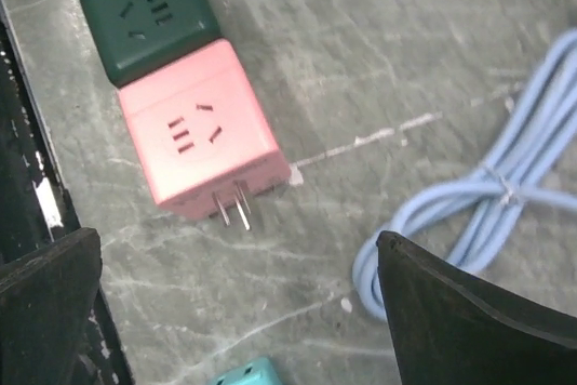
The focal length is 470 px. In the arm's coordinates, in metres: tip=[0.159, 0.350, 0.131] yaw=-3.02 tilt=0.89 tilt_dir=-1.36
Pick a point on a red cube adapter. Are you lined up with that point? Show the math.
Red cube adapter: at (206, 146)
Spot straight below the gripper: (268, 217)
Gap right in the image ≈ -0.021 m
Gap up in the image ≈ 0.035 m
Image right, in the arm's axes = (cos(yaw), sin(yaw)) = (cos(-3.02), sin(-3.02)) = (-0.993, -0.121)
Image up, in the arm's axes = (-sin(yaw), cos(yaw)) = (0.121, -0.993)
Move = gap right × image right + gap up × image up = -0.021 × (-0.993, -0.121) + 0.035 × (0.121, -0.993) = (0.025, -0.032) m
New position = tip + move = (0.159, 0.350) + (0.025, -0.032) = (0.184, 0.318) m
Length of the move = √(0.025² + (-0.032)²) = 0.041 m
Lined up (within 0.02 m)? 0.041 ≥ 0.02, so no
